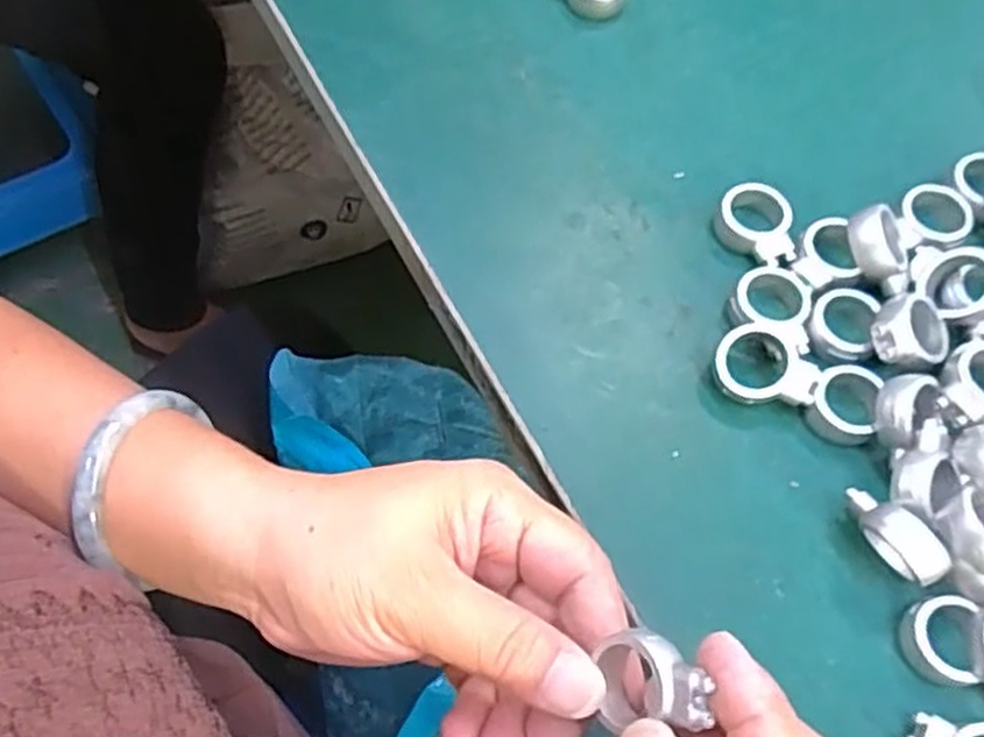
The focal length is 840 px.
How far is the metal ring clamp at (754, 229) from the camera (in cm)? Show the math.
Opposite edges: (755, 182), (756, 263)
Real size ≈ 3.0 cm
Apparent size = √((756 - 755)² + (263 - 182)²) = 81 px
Distance = focal length × real size / apparent size = 840 × 3.0 / 81 = 31.1 cm
